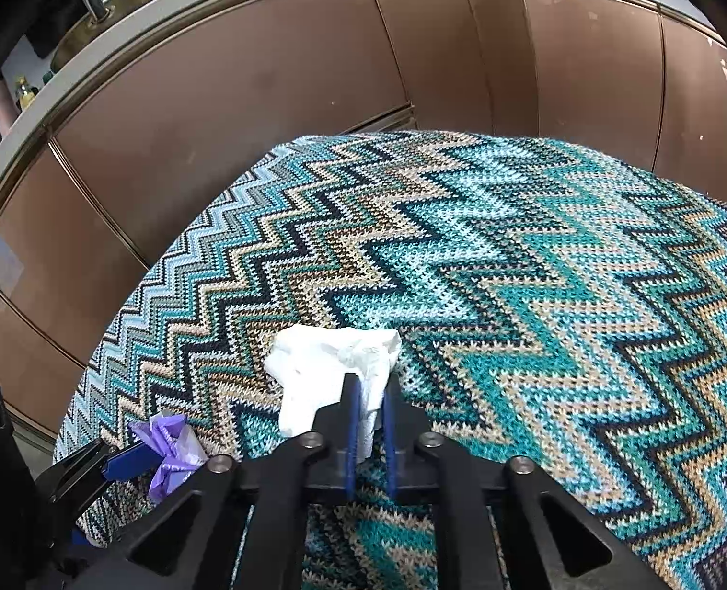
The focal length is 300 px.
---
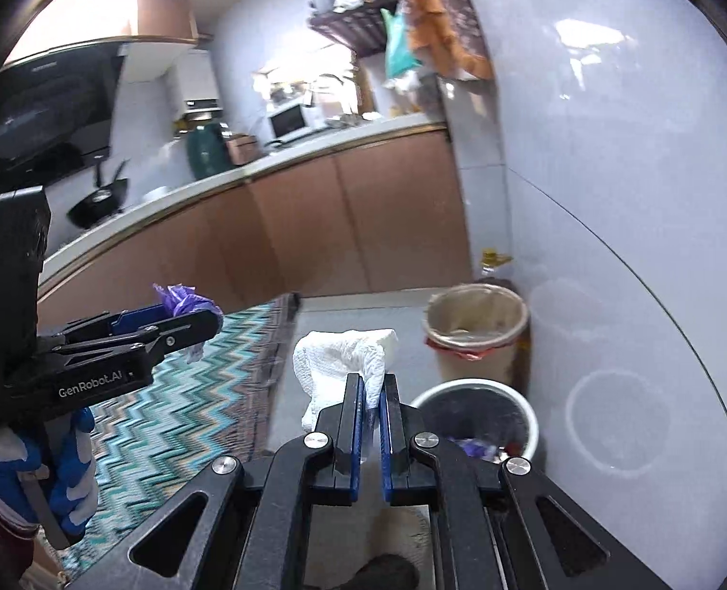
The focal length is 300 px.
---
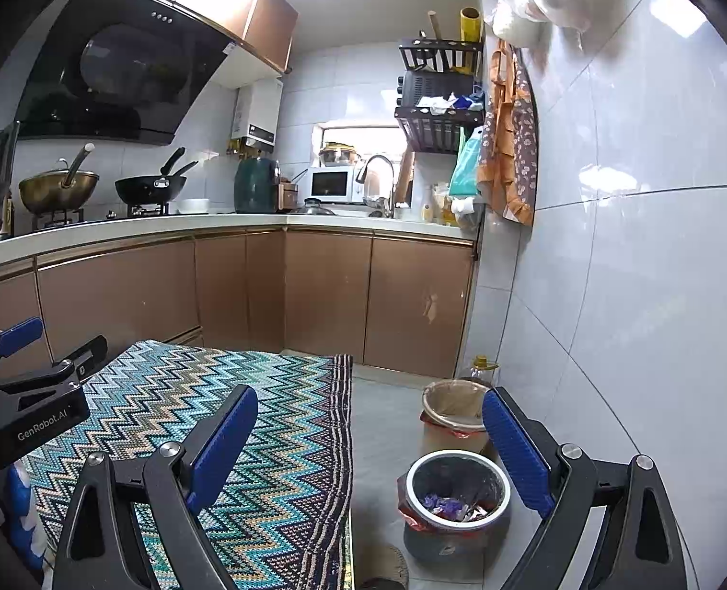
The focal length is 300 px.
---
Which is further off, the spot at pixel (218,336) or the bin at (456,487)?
the spot at pixel (218,336)

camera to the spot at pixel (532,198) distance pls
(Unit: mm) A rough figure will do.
780 millimetres

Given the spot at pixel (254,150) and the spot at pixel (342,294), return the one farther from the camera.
the spot at pixel (254,150)

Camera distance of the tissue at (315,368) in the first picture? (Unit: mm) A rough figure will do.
134 millimetres

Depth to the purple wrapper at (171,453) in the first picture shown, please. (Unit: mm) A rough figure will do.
114 millimetres

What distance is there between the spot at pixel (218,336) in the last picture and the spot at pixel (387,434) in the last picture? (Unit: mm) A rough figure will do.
764 millimetres

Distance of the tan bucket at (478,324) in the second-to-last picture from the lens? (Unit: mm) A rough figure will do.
837 millimetres

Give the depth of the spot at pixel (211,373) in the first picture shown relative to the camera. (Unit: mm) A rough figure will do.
166 millimetres

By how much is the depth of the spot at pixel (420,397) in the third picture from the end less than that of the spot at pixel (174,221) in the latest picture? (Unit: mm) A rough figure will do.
625 millimetres

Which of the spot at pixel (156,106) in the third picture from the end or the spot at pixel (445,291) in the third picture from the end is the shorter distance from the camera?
the spot at pixel (445,291) in the third picture from the end

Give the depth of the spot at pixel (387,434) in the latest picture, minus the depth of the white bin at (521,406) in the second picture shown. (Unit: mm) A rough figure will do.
626 millimetres

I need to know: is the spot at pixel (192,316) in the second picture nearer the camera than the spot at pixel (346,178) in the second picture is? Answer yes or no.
yes

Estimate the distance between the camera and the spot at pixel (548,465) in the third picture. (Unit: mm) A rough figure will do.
64 millimetres

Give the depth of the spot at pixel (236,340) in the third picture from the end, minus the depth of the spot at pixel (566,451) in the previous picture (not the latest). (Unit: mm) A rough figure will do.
-120 millimetres

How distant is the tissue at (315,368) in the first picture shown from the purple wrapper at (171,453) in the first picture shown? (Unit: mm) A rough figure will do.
94 millimetres

